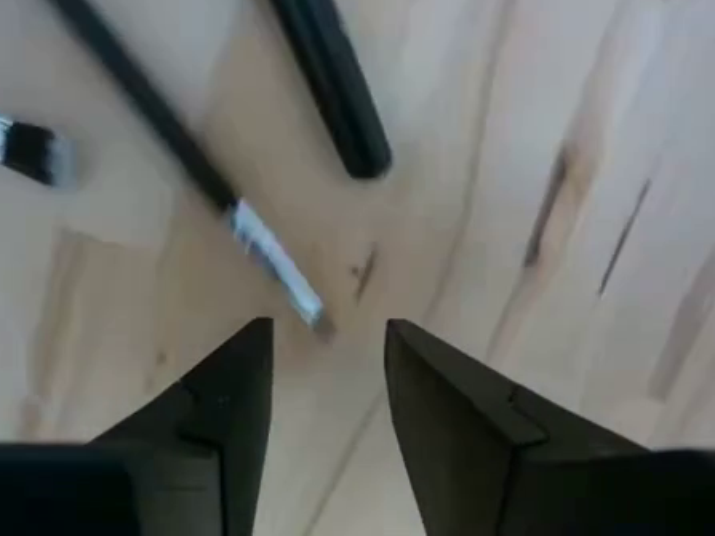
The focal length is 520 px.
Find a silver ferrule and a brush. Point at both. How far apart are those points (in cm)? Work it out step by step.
Silver ferrule: at (251, 231), depth ≈ 11.3 cm
Brush: at (80, 16), depth ≈ 10.0 cm
Offset across the image ≈ 5.3 cm
Depth offset = 11.3 - 10.0 = 1.3 cm
Straight-line distance = √(offset across the image² + depth offset²) = √(5.3² + 1.3²) = 5.5 cm
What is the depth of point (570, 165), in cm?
11.7
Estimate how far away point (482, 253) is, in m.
0.12
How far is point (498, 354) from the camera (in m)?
0.12
